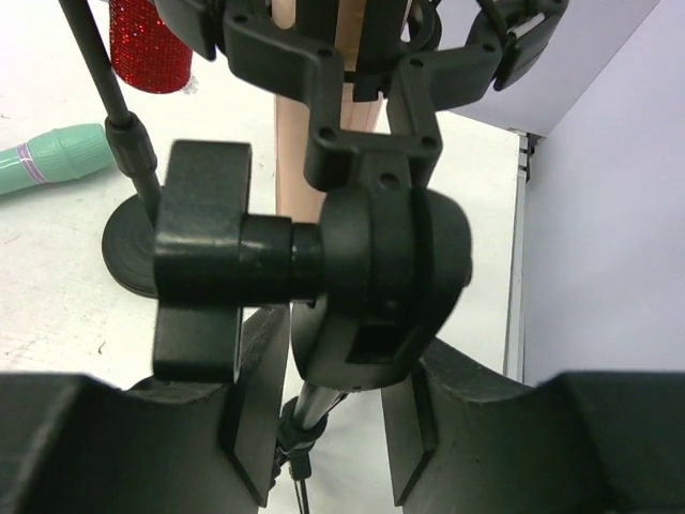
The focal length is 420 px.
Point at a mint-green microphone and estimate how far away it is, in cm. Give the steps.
Location: (72, 152)
Endpoints: (48, 132), (58, 181)
Size in the image = sqrt((58 - 48)^2 + (181 - 132)^2) = 50 px
True size: about 4.1 cm
Depth = focal length * true size / size in the image = 420 * 4.1 / 50 = 34.4 cm
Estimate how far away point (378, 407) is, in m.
0.340
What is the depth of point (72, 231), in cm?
36.8
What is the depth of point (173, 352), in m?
0.067
